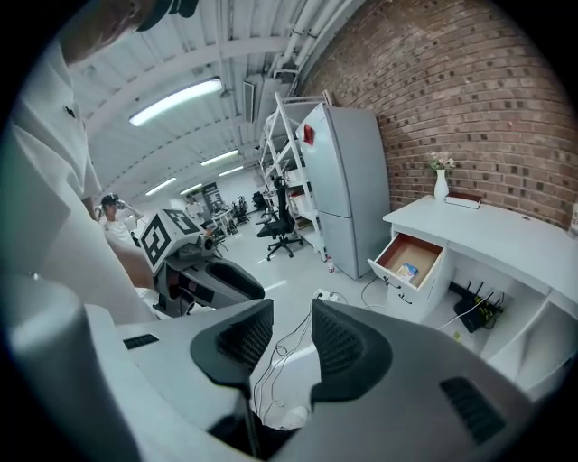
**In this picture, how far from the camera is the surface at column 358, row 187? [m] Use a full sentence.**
The distance between the lens and the surface at column 358, row 187 is 1.02 m.

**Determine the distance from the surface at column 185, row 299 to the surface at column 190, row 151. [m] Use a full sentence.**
Measured point to point, the surface at column 185, row 299 and the surface at column 190, row 151 are 4.87 m apart.

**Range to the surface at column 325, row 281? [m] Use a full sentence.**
The camera is separated from the surface at column 325, row 281 by 1.46 m.

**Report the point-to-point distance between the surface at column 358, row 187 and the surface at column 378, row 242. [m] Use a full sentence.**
In the real scene, the surface at column 358, row 187 and the surface at column 378, row 242 are separated by 0.65 m, point to point.

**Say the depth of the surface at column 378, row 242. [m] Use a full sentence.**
The estimated depth of the surface at column 378, row 242 from the camera is 1.27 m.

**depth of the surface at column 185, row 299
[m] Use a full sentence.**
The camera is separated from the surface at column 185, row 299 by 0.17 m.

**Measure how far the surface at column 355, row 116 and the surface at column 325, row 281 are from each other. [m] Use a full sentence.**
The distance separating the surface at column 355, row 116 and the surface at column 325, row 281 is roughly 1.63 m.

